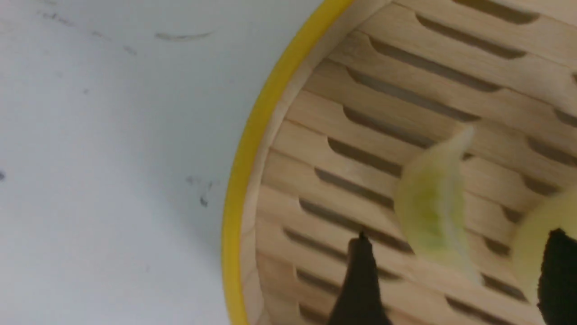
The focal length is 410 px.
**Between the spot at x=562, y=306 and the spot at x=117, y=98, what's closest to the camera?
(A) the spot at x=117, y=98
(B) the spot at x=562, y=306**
B

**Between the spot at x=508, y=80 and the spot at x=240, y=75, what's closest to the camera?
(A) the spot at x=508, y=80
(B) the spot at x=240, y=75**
A

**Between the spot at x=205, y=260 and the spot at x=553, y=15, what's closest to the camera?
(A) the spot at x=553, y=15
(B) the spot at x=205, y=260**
A

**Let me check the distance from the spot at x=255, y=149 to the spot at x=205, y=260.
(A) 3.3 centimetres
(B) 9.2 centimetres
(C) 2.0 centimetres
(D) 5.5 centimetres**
B

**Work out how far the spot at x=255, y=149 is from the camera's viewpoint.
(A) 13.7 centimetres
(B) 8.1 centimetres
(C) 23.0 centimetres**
A

